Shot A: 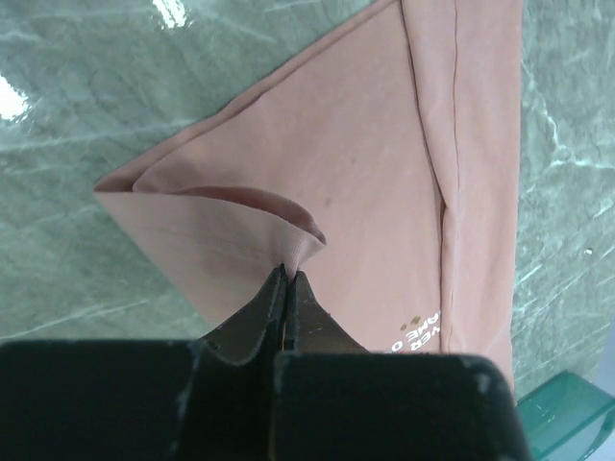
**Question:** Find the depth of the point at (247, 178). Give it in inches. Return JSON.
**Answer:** {"result_in": 8.7}

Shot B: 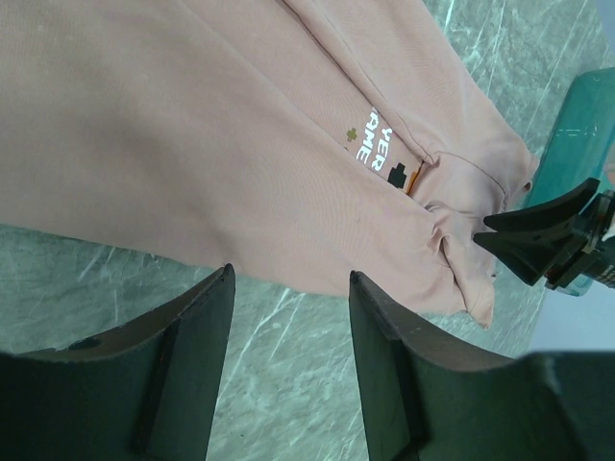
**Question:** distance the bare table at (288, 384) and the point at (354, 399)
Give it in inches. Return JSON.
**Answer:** {"result_in": 4.5}

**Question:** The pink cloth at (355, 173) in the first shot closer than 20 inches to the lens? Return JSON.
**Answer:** {"result": true}

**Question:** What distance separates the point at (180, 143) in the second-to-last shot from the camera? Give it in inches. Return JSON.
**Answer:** {"result_in": 7.8}

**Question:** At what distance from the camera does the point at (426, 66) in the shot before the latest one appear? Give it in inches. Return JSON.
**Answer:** {"result_in": 9.3}

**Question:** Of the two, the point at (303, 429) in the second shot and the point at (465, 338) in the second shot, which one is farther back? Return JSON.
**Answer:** {"result": "point at (465, 338) in the second shot"}

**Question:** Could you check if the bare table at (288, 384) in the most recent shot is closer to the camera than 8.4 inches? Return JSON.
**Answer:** {"result": false}

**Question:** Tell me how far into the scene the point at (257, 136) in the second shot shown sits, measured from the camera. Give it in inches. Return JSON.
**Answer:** {"result_in": 9.3}

